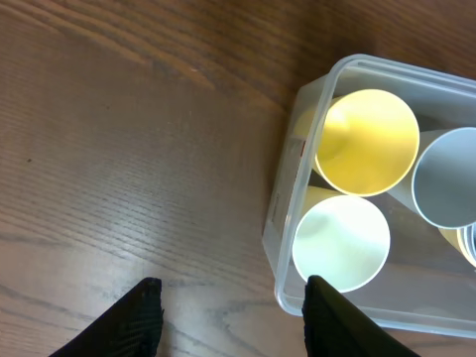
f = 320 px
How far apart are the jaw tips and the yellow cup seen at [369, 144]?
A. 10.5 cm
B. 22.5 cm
B
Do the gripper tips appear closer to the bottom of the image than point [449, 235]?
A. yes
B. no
A
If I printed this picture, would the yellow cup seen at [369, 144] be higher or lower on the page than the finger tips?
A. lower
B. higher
B
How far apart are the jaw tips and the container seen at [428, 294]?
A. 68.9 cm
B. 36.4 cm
B
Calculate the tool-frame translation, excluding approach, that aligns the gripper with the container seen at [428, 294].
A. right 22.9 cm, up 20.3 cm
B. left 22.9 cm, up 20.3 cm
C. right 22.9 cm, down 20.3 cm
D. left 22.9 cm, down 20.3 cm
C
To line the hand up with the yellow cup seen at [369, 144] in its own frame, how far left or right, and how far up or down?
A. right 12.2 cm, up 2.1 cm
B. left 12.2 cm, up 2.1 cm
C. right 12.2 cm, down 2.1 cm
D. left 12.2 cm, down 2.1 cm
C
